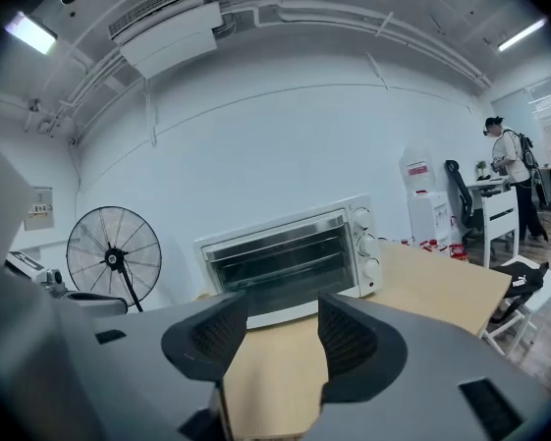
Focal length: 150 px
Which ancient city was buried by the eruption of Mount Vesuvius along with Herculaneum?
Pompeii
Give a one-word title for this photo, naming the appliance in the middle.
Oven
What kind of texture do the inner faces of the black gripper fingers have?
They have a dark, ridged or grid-like texture.
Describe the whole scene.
A gripper reaches toward a white toaster oven sitting on a light wooden table in a white-walled room. A black standing fan is on the left, and a water dispenser and white chairs are on the right. A person wearing a cap and a backpack stands in the background at the far right.
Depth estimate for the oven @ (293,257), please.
About 13.8 inches
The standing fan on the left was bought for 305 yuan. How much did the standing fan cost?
305 yuan
